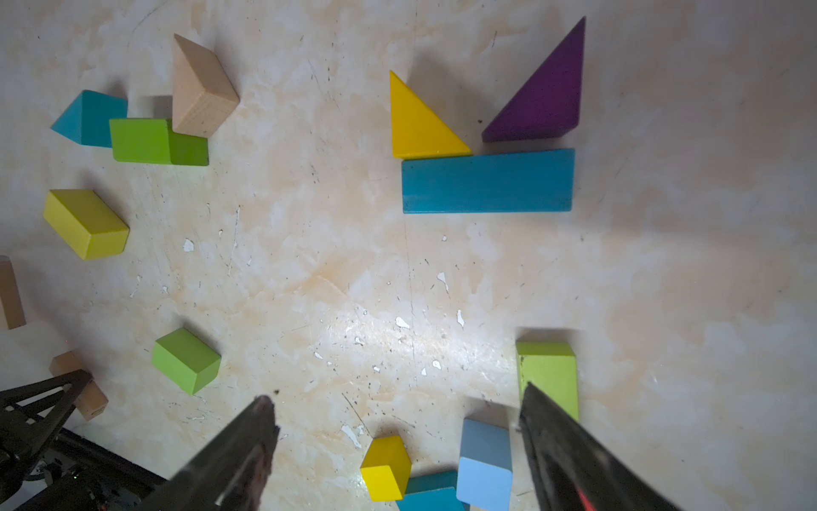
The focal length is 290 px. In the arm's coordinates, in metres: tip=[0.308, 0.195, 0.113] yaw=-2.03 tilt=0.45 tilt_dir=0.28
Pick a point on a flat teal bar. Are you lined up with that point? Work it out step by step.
Flat teal bar: at (486, 181)
Where the gripper would land: (449, 309)
Offset right in the image ≈ 0.020 m
Offset up in the image ≈ 0.076 m
Image right, in the arm's axes = (cos(yaw), sin(yaw)) = (cos(-2.03), sin(-2.03)) = (-0.443, -0.896)
Image up, in the arm's axes = (-sin(yaw), cos(yaw)) = (0.896, -0.443)
Move = offset right · image right + offset up · image up = 0.020 · (-0.443, -0.896) + 0.076 · (0.896, -0.443) = (0.059, -0.052) m
Goal = tip + move = (0.308, 0.195) + (0.059, -0.052) = (0.367, 0.143) m
Length of the move = √(0.059² + (-0.052)²) = 0.079 m
Lined up (within 0.02 m)? 0.079 ≥ 0.02, so no
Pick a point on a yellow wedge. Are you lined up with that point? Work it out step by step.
Yellow wedge: at (420, 124)
Where the gripper would land: (449, 309)
Offset right in the image ≈ -0.013 m
Offset up in the image ≈ 0.103 m
Image right, in the arm's axes = (cos(yaw), sin(yaw)) = (cos(-2.03), sin(-2.03)) = (-0.443, -0.896)
Image up, in the arm's axes = (-sin(yaw), cos(yaw)) = (0.896, -0.443)
Move = offset right · image right + offset up · image up = -0.013 · (-0.443, -0.896) + 0.103 · (0.896, -0.443) = (0.098, -0.034) m
Goal = tip + move = (0.308, 0.195) + (0.098, -0.034) = (0.406, 0.161) m
Length of the move = √(0.098² + (-0.034)²) = 0.104 m
Lined up (within 0.02 m)? 0.104 ≥ 0.02, so no
